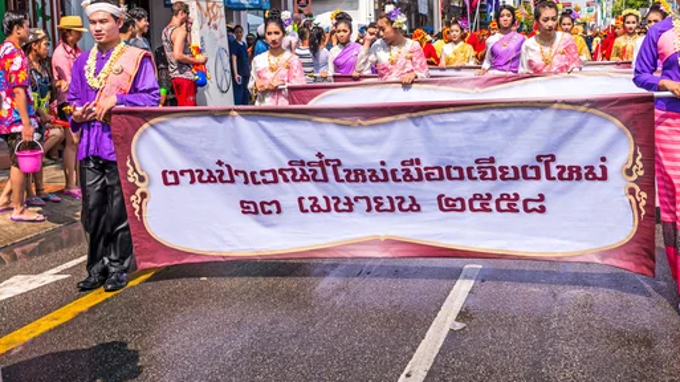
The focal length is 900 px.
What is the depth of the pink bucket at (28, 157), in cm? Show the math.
Endpoints: (28, 141), (28, 174)
True span ≈ 26.8 cm
Apparent span = 174 - 141 = 33 px
Depth = focal length · true span / apparent span = 900 · 26.8 / 33 = 730.9 cm
